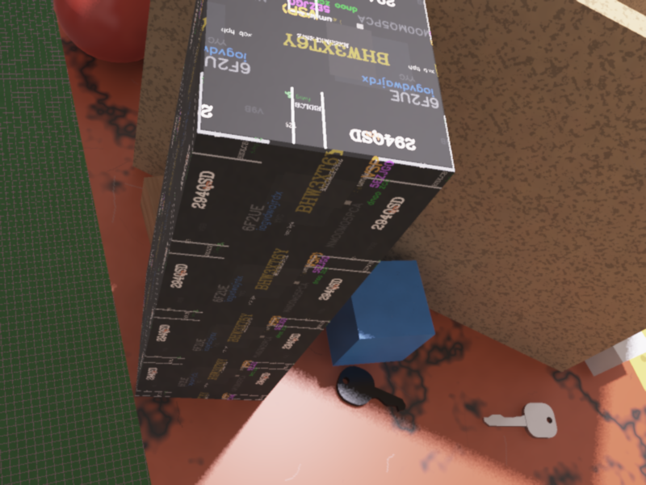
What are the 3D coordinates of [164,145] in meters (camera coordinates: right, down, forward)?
(-0.090, -0.055, 0.371)

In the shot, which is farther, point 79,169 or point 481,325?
point 79,169

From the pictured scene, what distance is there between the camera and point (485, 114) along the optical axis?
10.98 inches

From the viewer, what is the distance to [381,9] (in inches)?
7.54

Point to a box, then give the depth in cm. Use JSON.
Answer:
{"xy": [284, 183], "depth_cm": 17.1}

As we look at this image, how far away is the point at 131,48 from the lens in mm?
399

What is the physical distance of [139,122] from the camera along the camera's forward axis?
361mm

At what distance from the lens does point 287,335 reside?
0.27 m

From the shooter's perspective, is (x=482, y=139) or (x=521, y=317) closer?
(x=482, y=139)

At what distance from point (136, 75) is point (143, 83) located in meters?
0.10

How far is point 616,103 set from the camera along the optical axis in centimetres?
25.4

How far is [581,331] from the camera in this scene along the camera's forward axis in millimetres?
380

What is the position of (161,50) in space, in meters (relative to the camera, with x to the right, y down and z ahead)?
(-0.077, -0.091, 0.312)

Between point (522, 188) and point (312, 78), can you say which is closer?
point (312, 78)

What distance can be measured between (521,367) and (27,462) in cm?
81.3

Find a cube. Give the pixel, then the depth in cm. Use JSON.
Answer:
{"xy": [382, 318], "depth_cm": 34.8}

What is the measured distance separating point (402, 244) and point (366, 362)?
2.84 inches

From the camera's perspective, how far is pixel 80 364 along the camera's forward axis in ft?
3.42

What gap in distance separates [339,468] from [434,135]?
23.0 centimetres
